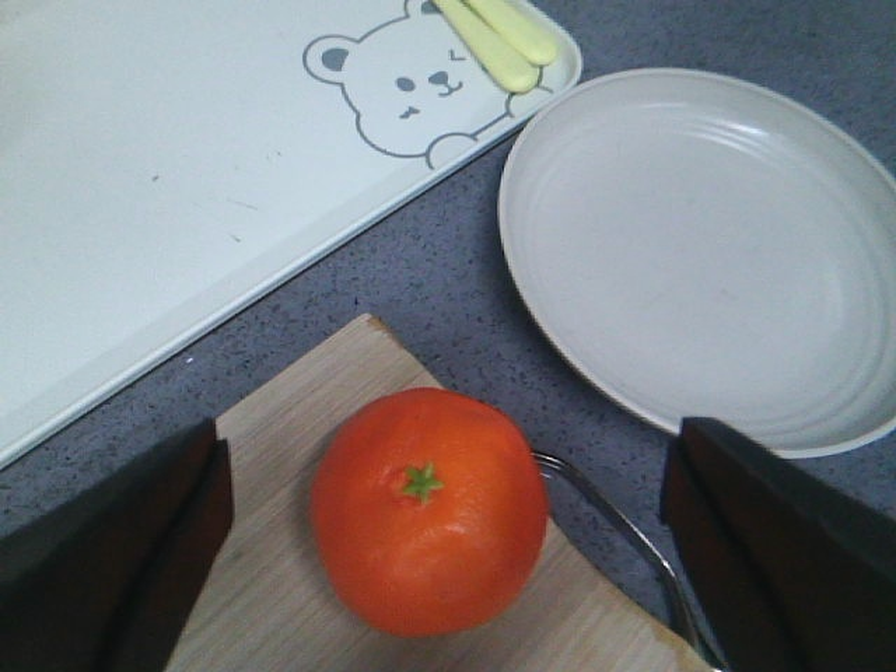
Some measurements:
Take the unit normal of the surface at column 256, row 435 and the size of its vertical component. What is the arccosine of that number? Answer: Around 1°
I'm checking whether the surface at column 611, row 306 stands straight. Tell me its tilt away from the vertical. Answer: Around 90°
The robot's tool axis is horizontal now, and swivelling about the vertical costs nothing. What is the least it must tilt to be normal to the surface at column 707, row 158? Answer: Around 69°
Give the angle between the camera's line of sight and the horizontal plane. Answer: Around 63°
